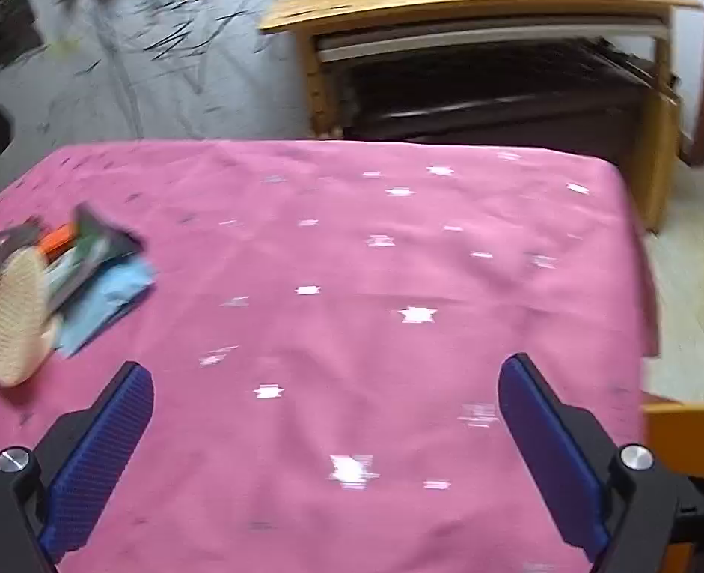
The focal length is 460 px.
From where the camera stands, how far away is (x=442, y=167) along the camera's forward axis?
28.5cm

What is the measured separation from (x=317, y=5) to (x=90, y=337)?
96.6 cm

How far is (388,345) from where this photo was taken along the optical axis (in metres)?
0.19

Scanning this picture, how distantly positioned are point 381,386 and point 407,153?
183 mm

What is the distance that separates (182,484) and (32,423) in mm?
94

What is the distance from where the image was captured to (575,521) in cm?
7.0

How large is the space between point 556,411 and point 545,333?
0.10 m

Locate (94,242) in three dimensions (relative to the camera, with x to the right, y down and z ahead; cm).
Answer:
(-14.4, -2.2, 22.9)

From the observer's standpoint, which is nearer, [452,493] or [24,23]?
[452,493]

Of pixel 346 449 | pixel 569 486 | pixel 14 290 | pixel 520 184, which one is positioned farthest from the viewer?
pixel 520 184

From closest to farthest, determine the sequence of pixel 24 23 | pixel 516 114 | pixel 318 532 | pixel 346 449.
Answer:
1. pixel 318 532
2. pixel 346 449
3. pixel 516 114
4. pixel 24 23

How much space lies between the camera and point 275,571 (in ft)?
0.42

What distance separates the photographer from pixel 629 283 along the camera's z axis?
0.635ft

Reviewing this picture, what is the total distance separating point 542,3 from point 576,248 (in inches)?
35.04

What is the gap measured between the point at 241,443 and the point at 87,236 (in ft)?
0.50

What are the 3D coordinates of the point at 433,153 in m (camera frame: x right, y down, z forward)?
(0.056, -0.089, 0.298)

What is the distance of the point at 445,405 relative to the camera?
16.8 centimetres

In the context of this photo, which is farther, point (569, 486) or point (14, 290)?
point (14, 290)

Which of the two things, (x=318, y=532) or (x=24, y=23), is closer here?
(x=318, y=532)

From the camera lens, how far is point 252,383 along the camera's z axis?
187 mm

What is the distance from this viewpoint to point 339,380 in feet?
0.60

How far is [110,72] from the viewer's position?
1436mm

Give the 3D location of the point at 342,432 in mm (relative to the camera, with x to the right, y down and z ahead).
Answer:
(-3, 55, 166)
